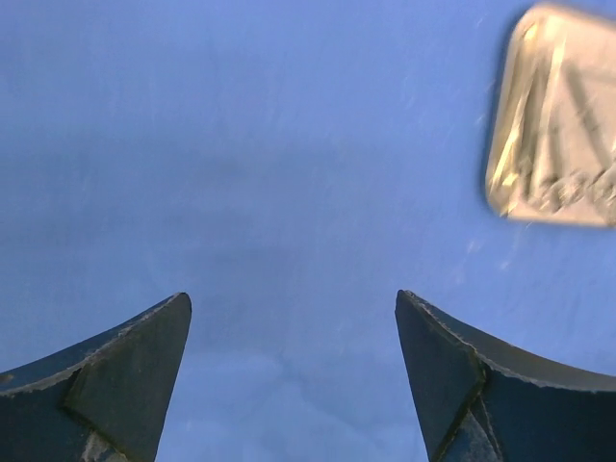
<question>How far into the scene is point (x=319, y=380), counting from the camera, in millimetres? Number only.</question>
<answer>282</answer>
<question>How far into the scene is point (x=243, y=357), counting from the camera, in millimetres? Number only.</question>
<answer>258</answer>
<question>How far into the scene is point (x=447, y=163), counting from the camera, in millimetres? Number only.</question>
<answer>285</answer>
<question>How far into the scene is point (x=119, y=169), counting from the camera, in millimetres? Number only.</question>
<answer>216</answer>
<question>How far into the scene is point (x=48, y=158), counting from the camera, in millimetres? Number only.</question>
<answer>204</answer>
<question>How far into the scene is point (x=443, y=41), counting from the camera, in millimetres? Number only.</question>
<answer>266</answer>
